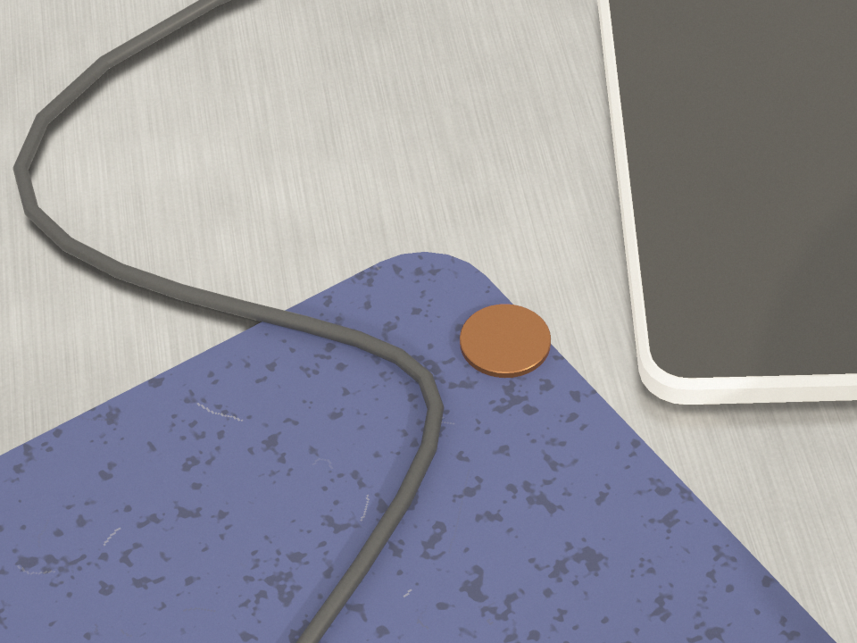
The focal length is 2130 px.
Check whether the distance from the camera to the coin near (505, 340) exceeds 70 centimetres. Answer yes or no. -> no
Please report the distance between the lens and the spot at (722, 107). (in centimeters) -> 50.5
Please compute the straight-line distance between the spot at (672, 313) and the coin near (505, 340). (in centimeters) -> 3.7
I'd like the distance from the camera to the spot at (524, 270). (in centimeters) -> 48.3
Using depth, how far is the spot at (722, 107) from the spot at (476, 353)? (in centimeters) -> 9.2
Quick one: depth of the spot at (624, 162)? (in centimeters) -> 49.4
